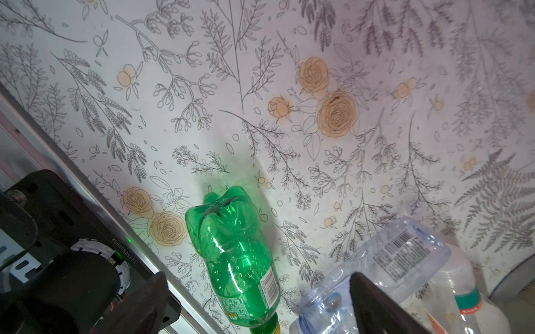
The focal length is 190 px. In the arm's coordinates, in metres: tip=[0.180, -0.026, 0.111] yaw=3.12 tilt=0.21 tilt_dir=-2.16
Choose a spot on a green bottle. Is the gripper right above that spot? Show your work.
Green bottle: pixel (223, 221)
Going straight down, the gripper lands at: (250, 199)
Error right in the picture ≈ -0.022 m
Error up in the picture ≈ 0.003 m
Picture right, in the arm's axes = (cos(yaw), sin(yaw)) = (cos(3.12), sin(3.12)) = (-1.000, 0.022)
Picture up, in the arm's axes = (-sin(yaw), cos(yaw)) = (-0.022, -1.000)
Move = error right × picture right + error up × picture up = -0.022 × (-1.000, 0.022) + 0.003 × (-0.022, -1.000) = (0.022, -0.003) m
Target = tip + move = (0.180, -0.026) + (0.022, -0.003) = (0.202, -0.029) m
Distance to move = √(0.022² + (-0.003)²) = 0.022 m
Lined up (within 0.02 m)? 0.022 ≥ 0.02, so no
